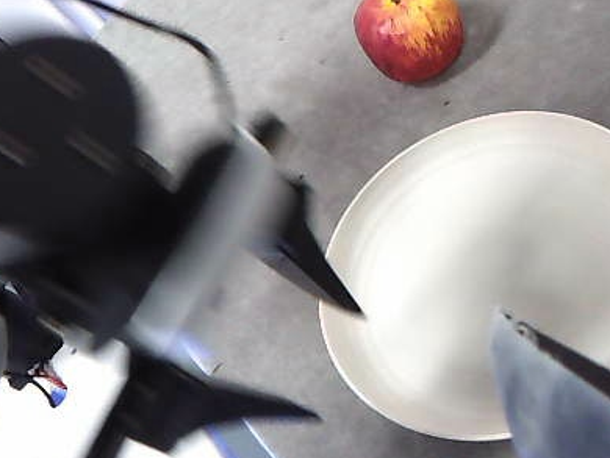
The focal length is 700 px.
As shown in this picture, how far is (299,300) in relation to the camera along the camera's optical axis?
0.481 m

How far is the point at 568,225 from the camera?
1.326ft

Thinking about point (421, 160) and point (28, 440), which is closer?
point (421, 160)

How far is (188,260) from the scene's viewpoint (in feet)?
0.709

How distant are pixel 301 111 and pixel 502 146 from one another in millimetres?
192

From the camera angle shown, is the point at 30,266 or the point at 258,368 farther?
the point at 258,368

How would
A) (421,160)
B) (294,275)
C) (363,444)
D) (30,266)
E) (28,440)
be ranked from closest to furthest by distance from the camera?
(30,266) → (294,275) → (363,444) → (421,160) → (28,440)

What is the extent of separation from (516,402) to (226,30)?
0.654 metres

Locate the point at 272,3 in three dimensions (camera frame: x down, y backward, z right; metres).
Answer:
(-0.225, -0.693, -0.032)

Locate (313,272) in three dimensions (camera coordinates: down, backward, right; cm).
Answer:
(1.7, -28.2, 0.3)

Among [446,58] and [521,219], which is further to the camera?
[446,58]

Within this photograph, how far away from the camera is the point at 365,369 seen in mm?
420

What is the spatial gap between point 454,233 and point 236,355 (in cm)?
16.9

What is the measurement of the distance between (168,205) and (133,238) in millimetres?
15

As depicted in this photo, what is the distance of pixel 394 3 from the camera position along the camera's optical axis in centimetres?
48.7

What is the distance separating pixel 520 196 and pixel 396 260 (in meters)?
0.084

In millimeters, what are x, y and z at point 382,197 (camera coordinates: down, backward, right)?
(-21, -471, 51)

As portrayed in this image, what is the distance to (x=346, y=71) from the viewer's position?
57.8 centimetres

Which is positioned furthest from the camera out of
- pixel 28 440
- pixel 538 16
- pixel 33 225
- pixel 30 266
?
pixel 28 440

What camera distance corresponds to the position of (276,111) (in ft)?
1.971

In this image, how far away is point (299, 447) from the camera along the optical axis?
0.426 m

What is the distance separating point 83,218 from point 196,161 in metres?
0.050

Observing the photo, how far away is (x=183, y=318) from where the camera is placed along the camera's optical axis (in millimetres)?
219
